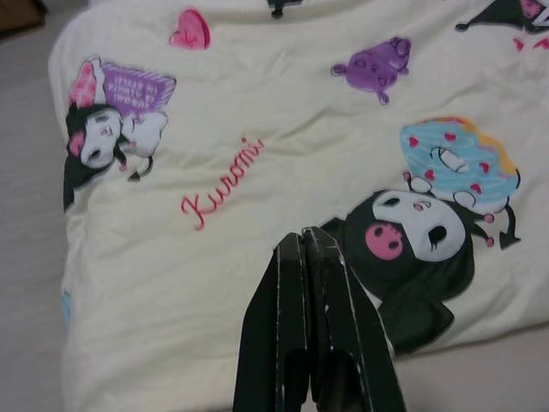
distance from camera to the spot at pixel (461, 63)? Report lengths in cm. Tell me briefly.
The spot at pixel (461, 63) sits 49.6 cm from the camera.

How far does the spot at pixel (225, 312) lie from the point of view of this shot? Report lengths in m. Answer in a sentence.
The camera sees the spot at pixel (225, 312) at a depth of 0.379 m.

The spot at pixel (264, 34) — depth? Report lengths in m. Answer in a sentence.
The camera is separated from the spot at pixel (264, 34) by 0.547 m.

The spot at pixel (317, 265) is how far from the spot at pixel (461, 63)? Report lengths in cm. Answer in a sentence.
Measured point to point, the spot at pixel (461, 63) and the spot at pixel (317, 265) are 53.2 cm apart.

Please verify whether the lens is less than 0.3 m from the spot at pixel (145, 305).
nope

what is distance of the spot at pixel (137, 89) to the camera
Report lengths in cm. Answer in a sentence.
The z-distance from the camera to the spot at pixel (137, 89) is 52.3 cm.

